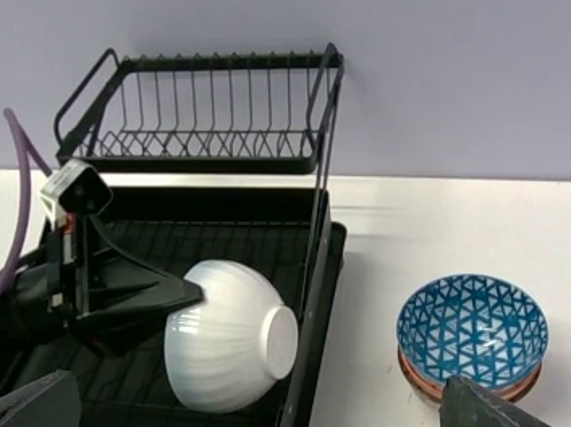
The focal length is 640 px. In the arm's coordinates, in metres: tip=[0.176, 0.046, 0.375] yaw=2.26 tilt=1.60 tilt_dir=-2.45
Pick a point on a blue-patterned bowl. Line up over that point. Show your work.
Blue-patterned bowl: at (476, 327)
Going straight down, the gripper lands: below the picture
Error right in the picture ≈ 0.125 m
Error up in the picture ≈ 0.277 m
Picture right, in the arm's axes = (cos(yaw), sin(yaw)) = (cos(2.26), sin(2.26)) = (-0.636, 0.772)
Picture up, in the arm's axes = (-sin(yaw), cos(yaw)) = (-0.772, -0.636)
Move = error right × picture right + error up × picture up = 0.125 × (-0.636, 0.772) + 0.277 × (-0.772, -0.636) = (-0.293, -0.080) m
Goal = tip + move = (0.176, 0.046) + (-0.293, -0.080) = (-0.117, -0.034) m
Distance to move = √((-0.293)² + (-0.080)²) = 0.304 m
Lined up before moving (within 0.02 m)? 0.304 ≥ 0.02, so no
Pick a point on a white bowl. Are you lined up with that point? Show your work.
White bowl: at (230, 345)
Going straight down, the gripper lands: below the picture
Error right in the picture ≈ -0.071 m
Error up in the picture ≈ 0.205 m
Picture right, in the arm's axes = (cos(yaw), sin(yaw)) = (cos(2.26), sin(2.26)) = (-0.636, 0.772)
Picture up, in the arm's axes = (-sin(yaw), cos(yaw)) = (-0.772, -0.636)
Move = error right × picture right + error up × picture up = -0.071 × (-0.636, 0.772) + 0.205 × (-0.772, -0.636) = (-0.113, -0.185) m
Goal = tip + move = (0.176, 0.046) + (-0.113, -0.185) = (0.063, -0.139) m
Distance to move = √((-0.113)² + (-0.185)²) = 0.217 m
Lined up (within 0.02 m)? 0.217 ≥ 0.02, so no
